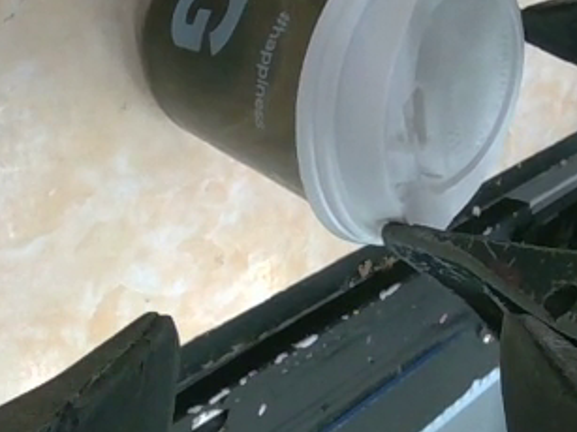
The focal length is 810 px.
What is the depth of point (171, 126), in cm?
30.0
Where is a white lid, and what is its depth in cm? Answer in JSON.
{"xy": [414, 49], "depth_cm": 20.8}
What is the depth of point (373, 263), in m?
0.431
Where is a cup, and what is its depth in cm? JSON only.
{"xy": [331, 55], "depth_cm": 20.2}
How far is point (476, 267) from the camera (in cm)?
18.7
